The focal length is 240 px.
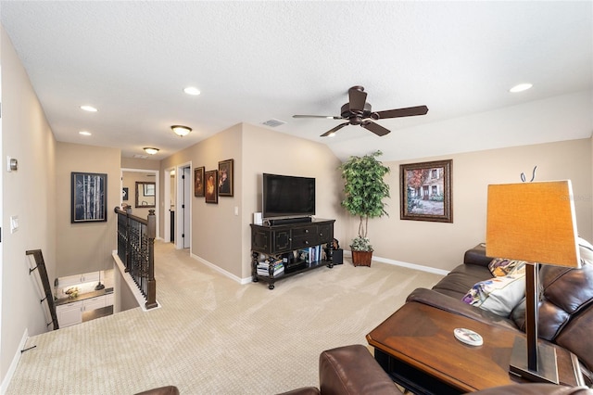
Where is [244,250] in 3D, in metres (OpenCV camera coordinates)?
(-0.80, 0.81, 3.67)

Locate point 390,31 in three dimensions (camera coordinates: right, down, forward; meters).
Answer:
(0.65, -1.16, 1.67)

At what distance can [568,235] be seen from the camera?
82cm

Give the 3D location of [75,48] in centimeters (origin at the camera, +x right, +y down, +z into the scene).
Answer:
(-171, -115, 187)

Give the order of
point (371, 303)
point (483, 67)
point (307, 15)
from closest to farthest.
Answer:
1. point (307, 15)
2. point (483, 67)
3. point (371, 303)

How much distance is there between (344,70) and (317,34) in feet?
1.73

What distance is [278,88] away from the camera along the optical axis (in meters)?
2.53

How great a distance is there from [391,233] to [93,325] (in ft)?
15.1

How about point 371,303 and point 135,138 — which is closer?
point 371,303

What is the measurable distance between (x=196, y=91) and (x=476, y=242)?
179 inches

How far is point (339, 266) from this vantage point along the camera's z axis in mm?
4527

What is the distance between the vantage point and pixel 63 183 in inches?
190

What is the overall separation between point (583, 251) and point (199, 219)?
16.6 feet

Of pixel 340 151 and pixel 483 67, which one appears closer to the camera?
pixel 483 67

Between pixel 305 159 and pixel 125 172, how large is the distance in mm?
7597

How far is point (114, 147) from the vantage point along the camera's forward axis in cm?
535

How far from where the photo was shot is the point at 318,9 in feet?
4.89

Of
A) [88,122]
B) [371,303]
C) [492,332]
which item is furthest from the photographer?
[88,122]

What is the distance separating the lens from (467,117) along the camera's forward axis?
131 inches

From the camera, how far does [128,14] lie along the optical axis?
5.00 feet

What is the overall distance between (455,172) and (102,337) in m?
5.11

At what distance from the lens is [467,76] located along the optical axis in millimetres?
2283

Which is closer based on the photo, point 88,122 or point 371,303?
point 371,303
